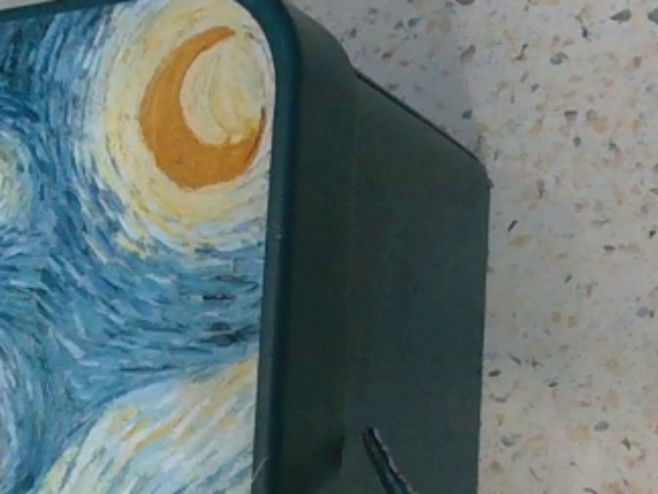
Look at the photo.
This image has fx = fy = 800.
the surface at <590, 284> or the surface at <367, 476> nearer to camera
The surface at <367, 476>
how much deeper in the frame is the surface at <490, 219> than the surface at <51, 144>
4.3cm
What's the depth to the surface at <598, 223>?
14.7cm
